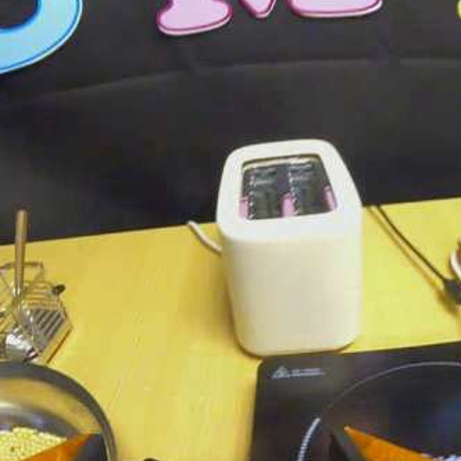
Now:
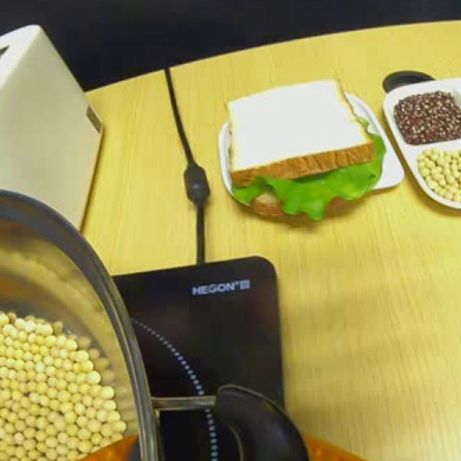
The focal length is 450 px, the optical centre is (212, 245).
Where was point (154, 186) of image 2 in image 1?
[406, 292]
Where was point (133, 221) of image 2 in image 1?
[401, 314]
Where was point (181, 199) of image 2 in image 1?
[434, 300]
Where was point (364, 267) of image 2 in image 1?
out of view
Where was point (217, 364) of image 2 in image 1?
out of view
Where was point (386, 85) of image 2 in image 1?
out of view
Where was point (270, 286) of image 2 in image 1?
out of view
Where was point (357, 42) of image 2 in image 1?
out of view
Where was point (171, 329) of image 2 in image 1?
out of view
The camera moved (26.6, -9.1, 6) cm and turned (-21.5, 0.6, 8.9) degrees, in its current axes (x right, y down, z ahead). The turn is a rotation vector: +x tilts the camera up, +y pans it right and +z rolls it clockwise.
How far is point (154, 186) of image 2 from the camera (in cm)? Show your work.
Match in image 1: (406, 292)
Lens distortion: too large to triangulate
Depth ≈ 40.3 cm
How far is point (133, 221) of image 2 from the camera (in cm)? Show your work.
Match in image 1: (401, 314)
Lens distortion: too large to triangulate
Depth ≈ 38.4 cm
